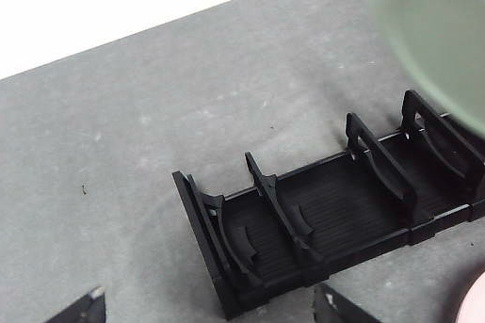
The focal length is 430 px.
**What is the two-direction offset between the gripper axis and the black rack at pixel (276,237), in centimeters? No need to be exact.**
In gripper coordinates, pointing the fingers straight at the black rack at pixel (276,237) calls for a shift of 6 cm to the right and 11 cm down.

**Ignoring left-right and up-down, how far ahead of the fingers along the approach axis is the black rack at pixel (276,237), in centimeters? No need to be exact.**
Only counting the approach direction, the black rack at pixel (276,237) is forward of the fingertip plane by 27 cm.

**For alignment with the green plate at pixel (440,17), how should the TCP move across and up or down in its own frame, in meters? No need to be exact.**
In the end effector's frame, pointing the fingers straight at the green plate at pixel (440,17) calls for a shift of 0.12 m to the right and 0.08 m up.

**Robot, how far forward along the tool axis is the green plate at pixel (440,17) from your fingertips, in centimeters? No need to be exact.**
Depth-wise, along the approach, the green plate at pixel (440,17) lies in front of the fingers by 14 cm.

